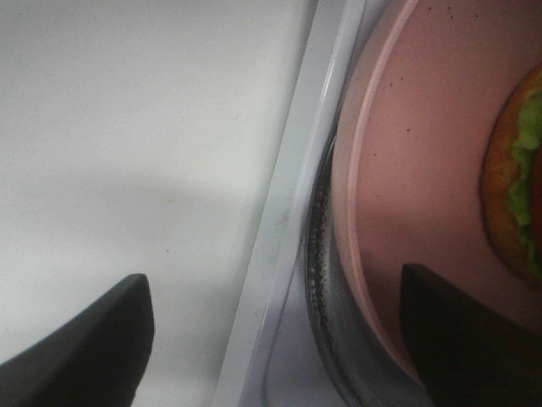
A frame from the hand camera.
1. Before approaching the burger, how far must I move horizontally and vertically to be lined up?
right: 3.6 inches, up: 0.9 inches
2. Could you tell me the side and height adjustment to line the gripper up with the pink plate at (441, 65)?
right: 2.6 inches, up: 2.3 inches
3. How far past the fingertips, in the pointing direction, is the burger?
around 1.9 inches
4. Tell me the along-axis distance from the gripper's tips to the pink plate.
around 2.5 inches
